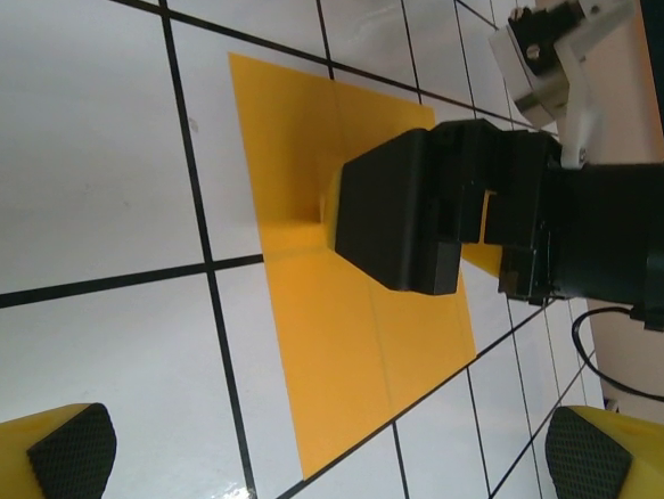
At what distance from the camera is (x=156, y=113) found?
165 millimetres

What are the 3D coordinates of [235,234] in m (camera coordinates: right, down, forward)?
(-0.040, -0.006, 0.185)

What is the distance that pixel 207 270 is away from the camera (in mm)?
172

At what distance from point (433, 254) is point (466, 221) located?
16mm

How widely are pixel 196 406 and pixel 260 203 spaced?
87 millimetres

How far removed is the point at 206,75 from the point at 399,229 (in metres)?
0.101

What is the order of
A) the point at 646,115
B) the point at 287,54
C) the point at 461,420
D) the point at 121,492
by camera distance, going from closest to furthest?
the point at 121,492
the point at 287,54
the point at 461,420
the point at 646,115

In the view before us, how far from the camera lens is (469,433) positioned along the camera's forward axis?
0.314 meters

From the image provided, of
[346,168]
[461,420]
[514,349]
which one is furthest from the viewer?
[514,349]

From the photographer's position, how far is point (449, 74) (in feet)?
1.219

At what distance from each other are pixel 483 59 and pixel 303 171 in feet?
1.002

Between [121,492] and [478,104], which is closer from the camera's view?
[121,492]

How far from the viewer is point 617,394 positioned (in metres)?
0.671

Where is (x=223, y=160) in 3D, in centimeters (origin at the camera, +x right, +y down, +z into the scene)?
(-4.5, -3.7, 18.6)

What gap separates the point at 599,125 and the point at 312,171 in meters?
0.128

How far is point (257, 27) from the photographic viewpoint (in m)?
0.211

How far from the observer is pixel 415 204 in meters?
0.165

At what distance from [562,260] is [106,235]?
166 mm

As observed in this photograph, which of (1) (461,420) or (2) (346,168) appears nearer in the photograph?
(2) (346,168)

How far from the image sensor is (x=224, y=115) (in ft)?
0.622

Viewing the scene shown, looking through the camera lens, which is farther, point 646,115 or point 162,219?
point 646,115

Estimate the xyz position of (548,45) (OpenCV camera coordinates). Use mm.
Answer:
(89, -84, 188)

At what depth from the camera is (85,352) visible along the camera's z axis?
0.135m
